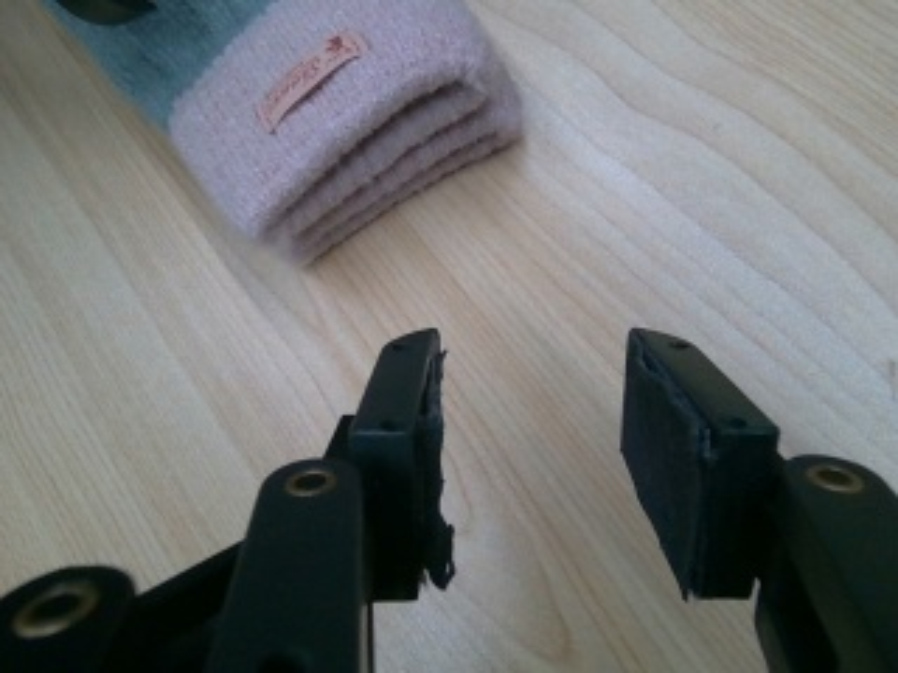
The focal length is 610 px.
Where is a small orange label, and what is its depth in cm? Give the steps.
Position in the image: (343, 49)
Edges: (259, 119), (357, 35)
Apparent span = √((357 − 259)² + (119 − 35)²) = 129 px
True span ≈ 3.1 cm
Depth = focal length × true span ÷ apparent span = 610 × 3.1 ÷ 129 = 14.7 cm
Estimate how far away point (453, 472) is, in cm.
15.3
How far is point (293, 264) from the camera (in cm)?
17.5
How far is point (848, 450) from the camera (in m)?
0.140
